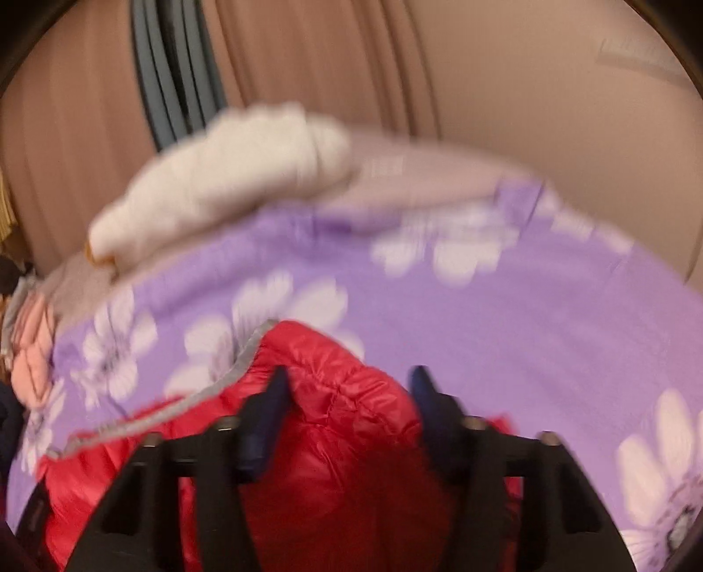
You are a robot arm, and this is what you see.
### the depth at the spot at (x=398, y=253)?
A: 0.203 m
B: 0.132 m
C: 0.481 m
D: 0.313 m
D

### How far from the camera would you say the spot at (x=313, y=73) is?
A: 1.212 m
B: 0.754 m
B

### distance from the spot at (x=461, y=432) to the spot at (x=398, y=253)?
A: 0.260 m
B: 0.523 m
A

